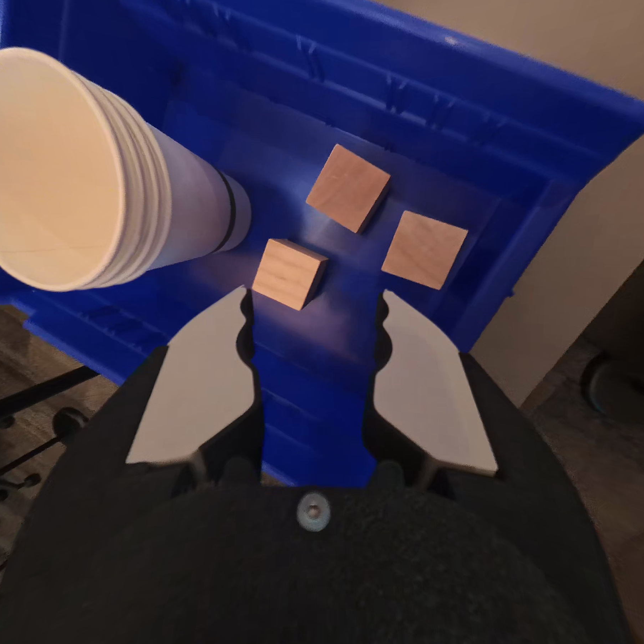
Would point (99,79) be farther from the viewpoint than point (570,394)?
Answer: No.
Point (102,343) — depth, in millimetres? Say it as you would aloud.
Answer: One hundred ninety-two millimetres.
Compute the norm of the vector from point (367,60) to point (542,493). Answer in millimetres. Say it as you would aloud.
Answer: One hundred sixty-five millimetres.
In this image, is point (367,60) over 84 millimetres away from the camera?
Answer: Yes.
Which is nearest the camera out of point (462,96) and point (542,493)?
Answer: Point (542,493).
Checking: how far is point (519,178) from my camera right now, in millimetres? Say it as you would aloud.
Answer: One hundred fifty-nine millimetres.
